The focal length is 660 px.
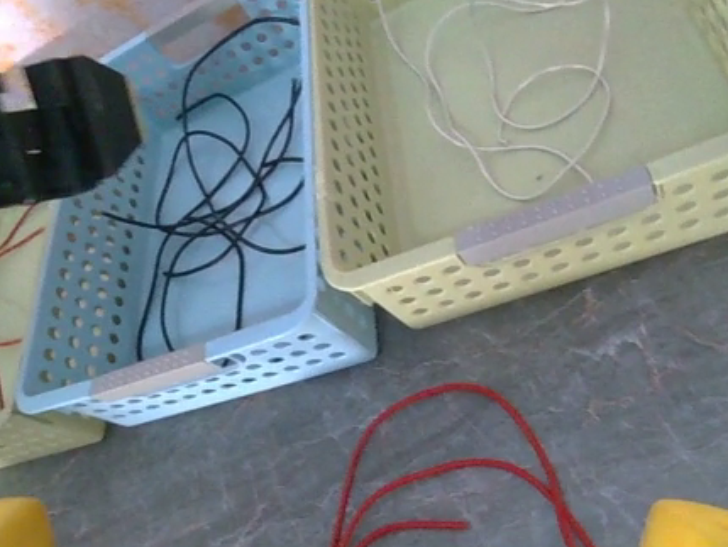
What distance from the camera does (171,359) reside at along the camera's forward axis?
12.93 inches

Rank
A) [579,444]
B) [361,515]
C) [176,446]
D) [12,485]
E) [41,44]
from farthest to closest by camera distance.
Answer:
[41,44] → [12,485] → [176,446] → [361,515] → [579,444]

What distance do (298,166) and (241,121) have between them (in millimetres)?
88

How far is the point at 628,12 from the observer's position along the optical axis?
39.4 cm

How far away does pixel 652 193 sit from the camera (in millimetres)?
256

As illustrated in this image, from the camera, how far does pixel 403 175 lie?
16.55 inches

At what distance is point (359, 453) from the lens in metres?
0.351

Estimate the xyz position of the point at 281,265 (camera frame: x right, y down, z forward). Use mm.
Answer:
(-55, -6, 437)

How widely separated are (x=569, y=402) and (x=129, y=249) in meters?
0.339

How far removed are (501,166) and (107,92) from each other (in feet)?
0.717

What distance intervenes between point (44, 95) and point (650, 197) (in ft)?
0.882

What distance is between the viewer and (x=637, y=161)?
0.348m

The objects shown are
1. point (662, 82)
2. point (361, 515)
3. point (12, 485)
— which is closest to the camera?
point (361, 515)

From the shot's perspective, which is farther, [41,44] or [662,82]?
[41,44]

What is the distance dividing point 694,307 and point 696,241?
34mm

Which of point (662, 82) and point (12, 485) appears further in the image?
point (12, 485)

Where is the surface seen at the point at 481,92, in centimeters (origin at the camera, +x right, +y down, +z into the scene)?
(7.4, -11.4, 42.1)

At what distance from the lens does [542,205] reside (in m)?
0.268

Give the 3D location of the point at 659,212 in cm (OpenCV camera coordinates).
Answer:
(12.6, -2.6, 28.5)

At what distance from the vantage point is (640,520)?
277 millimetres

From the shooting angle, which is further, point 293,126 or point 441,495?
point 293,126

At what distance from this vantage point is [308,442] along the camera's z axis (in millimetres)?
370

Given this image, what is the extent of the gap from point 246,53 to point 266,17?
0.036 meters
